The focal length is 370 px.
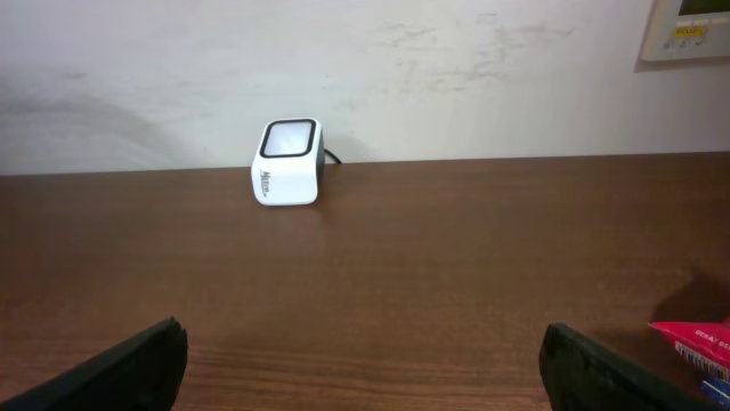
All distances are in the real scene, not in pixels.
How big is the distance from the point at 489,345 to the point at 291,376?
0.16 meters

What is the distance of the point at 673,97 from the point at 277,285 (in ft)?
2.01

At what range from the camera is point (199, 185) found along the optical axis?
1.992ft

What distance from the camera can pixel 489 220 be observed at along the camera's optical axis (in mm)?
449

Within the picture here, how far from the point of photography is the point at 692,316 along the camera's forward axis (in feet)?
0.99

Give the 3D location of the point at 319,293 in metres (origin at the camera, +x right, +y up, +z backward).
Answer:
(-0.041, -0.087, -0.360)

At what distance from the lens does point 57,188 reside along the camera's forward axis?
0.64 m

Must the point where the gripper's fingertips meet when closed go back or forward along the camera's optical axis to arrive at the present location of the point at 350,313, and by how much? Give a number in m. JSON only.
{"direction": "forward", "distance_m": 0.240}

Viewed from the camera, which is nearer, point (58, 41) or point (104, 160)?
point (58, 41)

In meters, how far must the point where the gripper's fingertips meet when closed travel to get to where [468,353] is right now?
0.23

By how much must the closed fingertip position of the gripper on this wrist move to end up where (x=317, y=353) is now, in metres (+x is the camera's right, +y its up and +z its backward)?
(-0.036, -0.086, -0.205)

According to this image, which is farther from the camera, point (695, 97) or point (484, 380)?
point (695, 97)

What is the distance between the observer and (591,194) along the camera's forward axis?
0.48m

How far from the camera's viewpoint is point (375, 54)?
55.3cm

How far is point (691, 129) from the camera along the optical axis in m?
0.56

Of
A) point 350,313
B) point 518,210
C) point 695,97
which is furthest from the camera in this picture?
point 695,97

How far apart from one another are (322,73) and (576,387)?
0.56 m

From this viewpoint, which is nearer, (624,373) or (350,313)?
(624,373)

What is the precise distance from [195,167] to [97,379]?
26.44 inches

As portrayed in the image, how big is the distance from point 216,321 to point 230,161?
38.6cm

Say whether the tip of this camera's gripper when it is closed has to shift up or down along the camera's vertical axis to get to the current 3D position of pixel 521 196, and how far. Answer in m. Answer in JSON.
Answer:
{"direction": "up", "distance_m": 0.045}

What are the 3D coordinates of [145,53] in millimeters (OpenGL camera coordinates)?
(-343, 240, -582)

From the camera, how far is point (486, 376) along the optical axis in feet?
0.89

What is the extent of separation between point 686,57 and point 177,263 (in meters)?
0.71

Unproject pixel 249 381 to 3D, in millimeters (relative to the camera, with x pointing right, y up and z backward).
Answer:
(-86, -136, -282)

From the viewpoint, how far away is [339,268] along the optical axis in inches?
15.41

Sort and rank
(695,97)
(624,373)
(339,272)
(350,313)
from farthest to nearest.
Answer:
1. (695,97)
2. (339,272)
3. (350,313)
4. (624,373)
